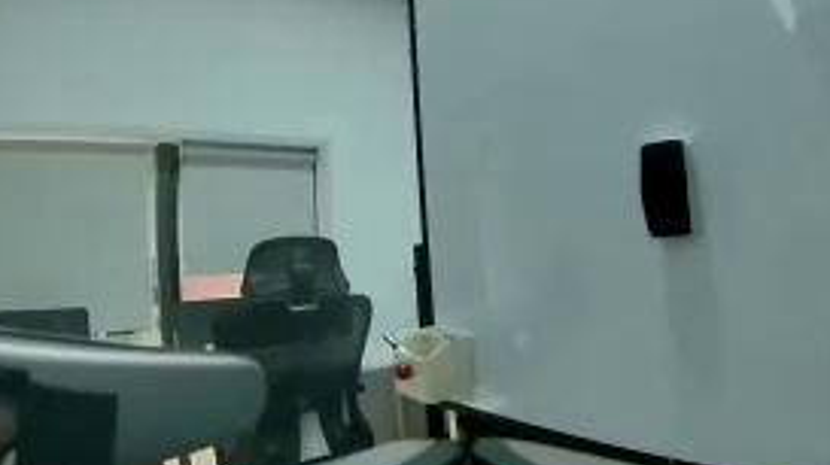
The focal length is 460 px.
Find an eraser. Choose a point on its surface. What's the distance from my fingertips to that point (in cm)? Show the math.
Where the fingertips would meet: at (429, 430), depth ~ 10.7 cm
Eraser: at (664, 186), depth ~ 49.0 cm
Forward = object depth - fingertip depth = 49.0 - 10.7 = 38.3 cm
Right of the fingertips ~ 23.9 cm
Down from the fingertips ~ -8.4 cm
Total distance = sqrt(forward**2 + right**2 + down**2) = sqrt(38.3**2 + 23.9**2 + (-8.4)**2) = 45.9 cm
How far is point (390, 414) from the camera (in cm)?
212.8
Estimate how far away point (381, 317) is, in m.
2.565
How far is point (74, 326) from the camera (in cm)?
150.1
